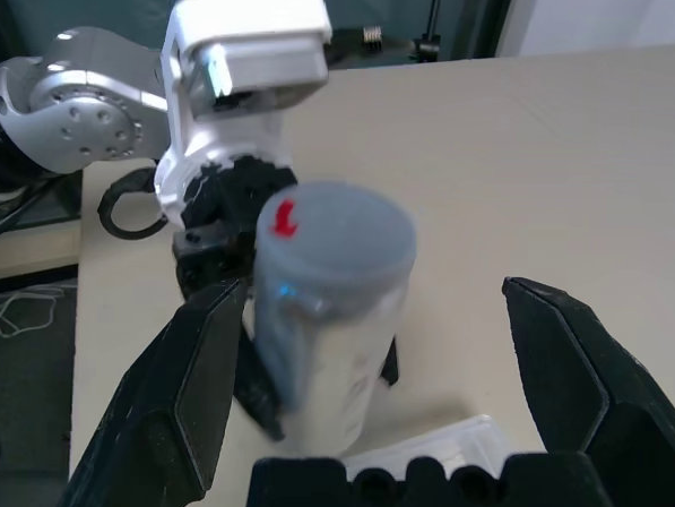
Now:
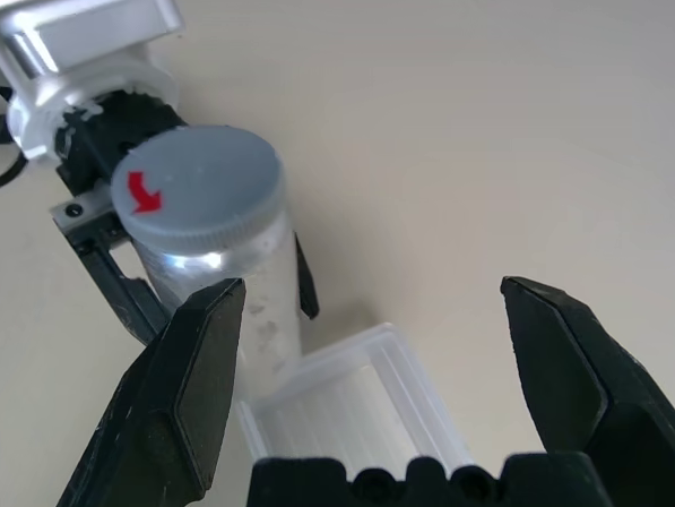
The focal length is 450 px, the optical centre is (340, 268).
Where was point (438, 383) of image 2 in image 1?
hidden
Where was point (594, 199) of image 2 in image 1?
[672, 289]
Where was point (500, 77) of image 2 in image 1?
[566, 175]
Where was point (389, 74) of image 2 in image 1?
[460, 171]
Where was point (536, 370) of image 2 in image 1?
on the gripper
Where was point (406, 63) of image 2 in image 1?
[476, 163]
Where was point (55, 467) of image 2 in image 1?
hidden
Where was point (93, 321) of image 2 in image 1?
hidden
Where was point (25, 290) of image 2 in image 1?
[131, 339]
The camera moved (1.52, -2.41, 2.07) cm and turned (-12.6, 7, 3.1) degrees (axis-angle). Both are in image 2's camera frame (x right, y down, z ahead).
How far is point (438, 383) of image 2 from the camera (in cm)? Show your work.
Match in image 1: hidden, so can't triangulate
Depth ≈ 29.1 cm
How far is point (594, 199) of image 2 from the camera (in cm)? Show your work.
Match in image 1: (672, 289)
Lens distortion: small
With the camera's turn undone = (672, 289) rotated by (12.6, -7, -3.1) degrees = (597, 176)
Parallax in y = 176 - 199 = -23 px
Pixels from centre = 176 - 268 = -92 px
Depth = (focal length × move down - pixels from centre × move ahead) / parallax = (450 × (-2.41) - (-92) × 2.07) / (-23) = (-1084.5 - (-190.44)) / (-23) = -894.06 / (-23) = 38.9 cm
